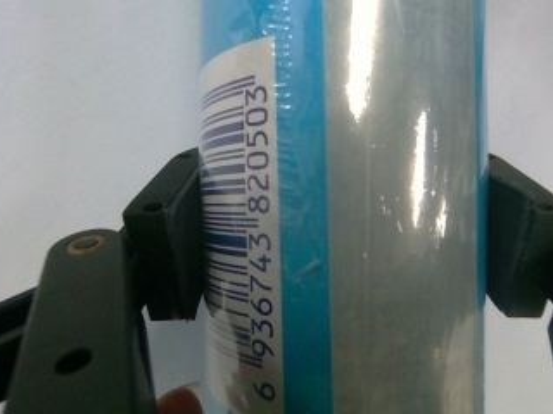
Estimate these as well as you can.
**Question:** Please estimate how far pixel (31,62) lies from the roll at (344,207).
**Answer:** My estimate is 10cm.

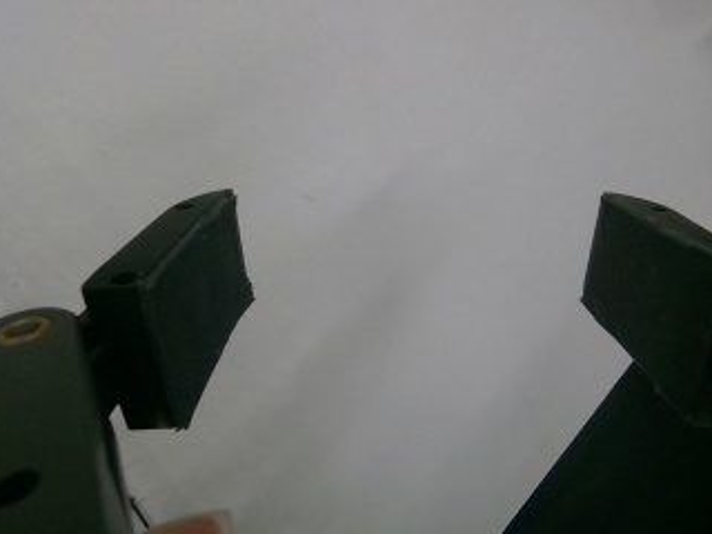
**Question:** Please estimate how far pixel (294,490) lies from pixel (519,443).
**Answer:** My estimate is 9cm.

